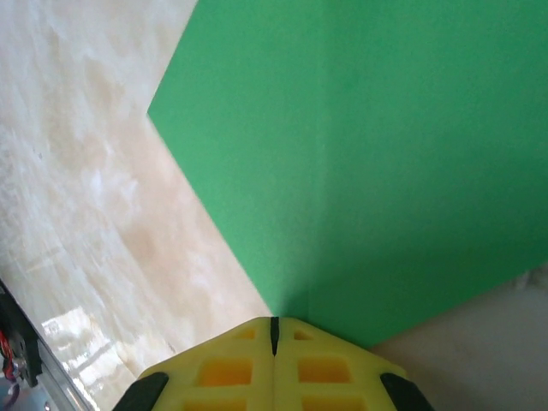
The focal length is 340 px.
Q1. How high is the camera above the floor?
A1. 67 mm

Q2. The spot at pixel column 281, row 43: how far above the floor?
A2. 0 mm

